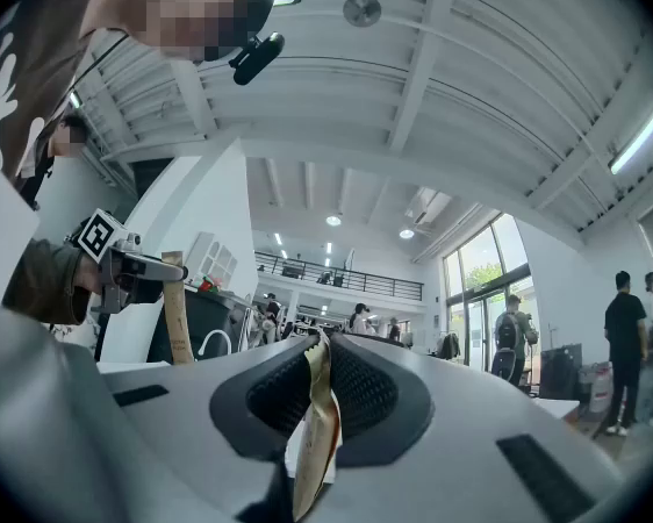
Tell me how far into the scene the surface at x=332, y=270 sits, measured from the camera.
About 7.13 metres
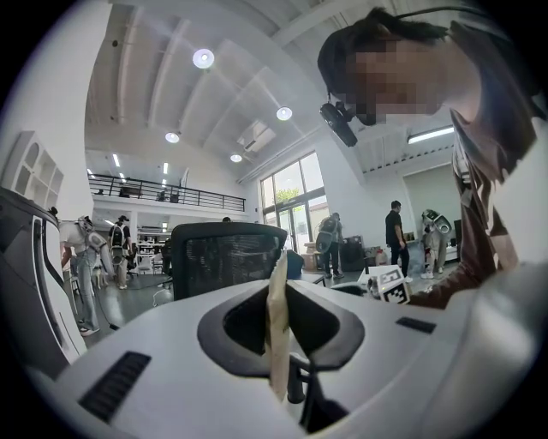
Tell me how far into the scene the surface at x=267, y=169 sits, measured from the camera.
About 6.18 metres
